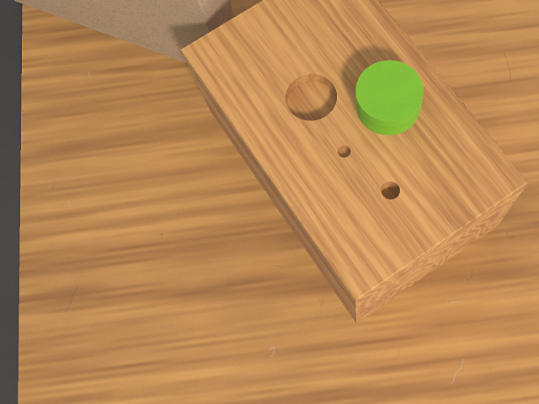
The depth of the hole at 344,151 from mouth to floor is 0.3 cm.
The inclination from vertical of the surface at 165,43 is 0°.
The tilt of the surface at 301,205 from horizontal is 0°.
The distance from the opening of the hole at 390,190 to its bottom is 0.7 cm.
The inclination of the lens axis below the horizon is 71°.
